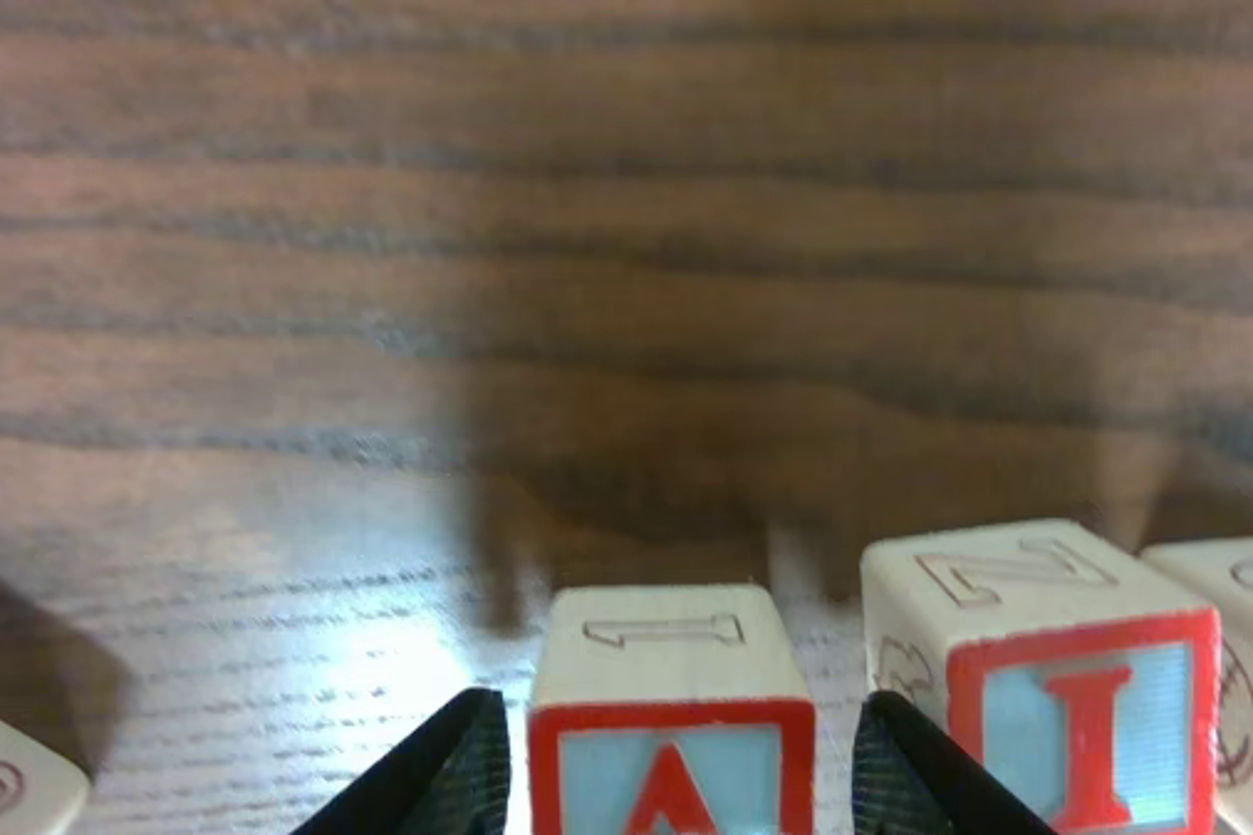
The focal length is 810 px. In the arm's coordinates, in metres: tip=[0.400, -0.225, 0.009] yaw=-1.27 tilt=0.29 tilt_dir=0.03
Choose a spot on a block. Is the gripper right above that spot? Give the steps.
Block: pixel (672, 702)
Going straight down, the gripper lands at: (666, 731)
Offset right in the image: about -0.001 m
Offset up in the image: about 0.011 m
Image right, in the arm's axes = (cos(yaw), sin(yaw)) = (cos(-1.27), sin(-1.27)) = (0.296, -0.955)
Image up, in the arm's axes = (-sin(yaw), cos(yaw)) = (0.955, 0.296)
Move = offset right * image right + offset up * image up = -0.001 * (0.296, -0.955) + 0.011 * (0.955, 0.296) = (0.010, 0.004) m
New position = tip + move = (0.400, -0.225) + (0.010, 0.004) = (0.410, -0.221) m
Length of the move = sqrt(0.010^2 + 0.004^2) = 0.011 m
Lined up (within 0.02 m)? 0.011 < 0.02, so yes
